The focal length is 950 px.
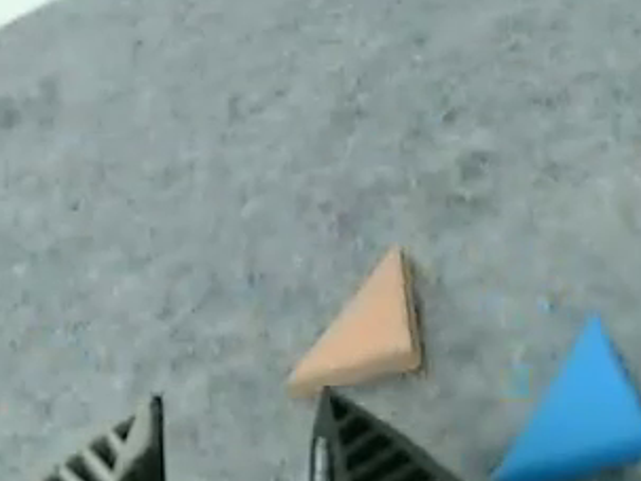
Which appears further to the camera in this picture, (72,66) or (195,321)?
(72,66)

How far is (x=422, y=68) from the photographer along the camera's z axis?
0.318m

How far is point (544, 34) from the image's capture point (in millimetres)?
310

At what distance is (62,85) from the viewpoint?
387 millimetres

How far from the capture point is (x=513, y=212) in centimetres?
26.6

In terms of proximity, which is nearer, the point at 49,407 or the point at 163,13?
the point at 49,407

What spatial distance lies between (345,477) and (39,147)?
0.923 ft

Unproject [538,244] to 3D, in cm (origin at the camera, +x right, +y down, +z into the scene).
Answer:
(5.7, 0.1, 25.6)

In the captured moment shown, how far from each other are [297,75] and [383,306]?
124 mm

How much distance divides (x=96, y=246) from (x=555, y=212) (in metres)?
0.147

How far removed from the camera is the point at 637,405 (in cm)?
20.8

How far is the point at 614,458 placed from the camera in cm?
20.7

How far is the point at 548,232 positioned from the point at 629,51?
0.071 m

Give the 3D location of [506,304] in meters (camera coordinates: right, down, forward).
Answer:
(0.047, 0.016, 0.246)

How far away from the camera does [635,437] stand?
0.203 metres

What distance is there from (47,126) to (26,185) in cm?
3.4

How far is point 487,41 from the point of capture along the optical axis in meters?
0.317

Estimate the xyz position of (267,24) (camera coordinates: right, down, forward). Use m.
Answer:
(-0.020, -0.083, 0.367)

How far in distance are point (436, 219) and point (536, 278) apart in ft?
0.119

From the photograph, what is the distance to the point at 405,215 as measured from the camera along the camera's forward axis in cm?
27.8

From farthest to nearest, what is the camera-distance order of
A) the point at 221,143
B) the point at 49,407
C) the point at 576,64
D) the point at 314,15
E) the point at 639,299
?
the point at 314,15 → the point at 221,143 → the point at 576,64 → the point at 49,407 → the point at 639,299

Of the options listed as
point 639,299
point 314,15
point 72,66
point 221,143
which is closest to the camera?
point 639,299

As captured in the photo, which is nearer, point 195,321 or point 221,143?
point 195,321
